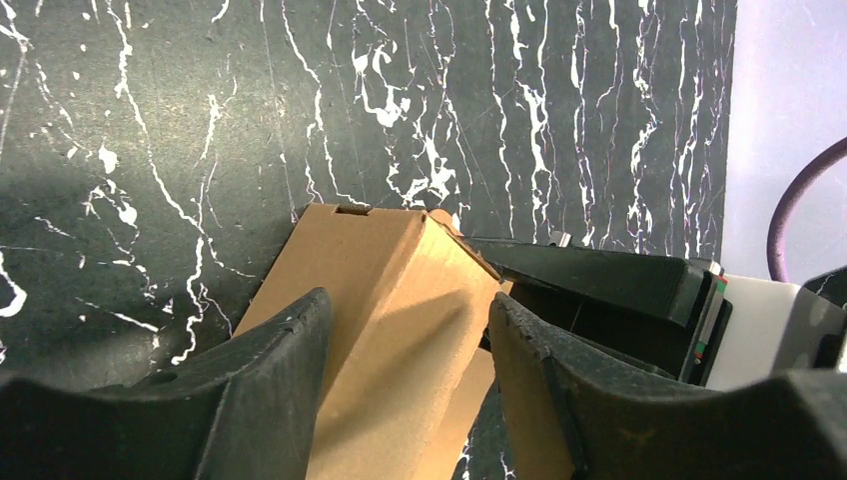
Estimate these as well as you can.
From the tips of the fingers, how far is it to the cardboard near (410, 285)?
0.7 cm
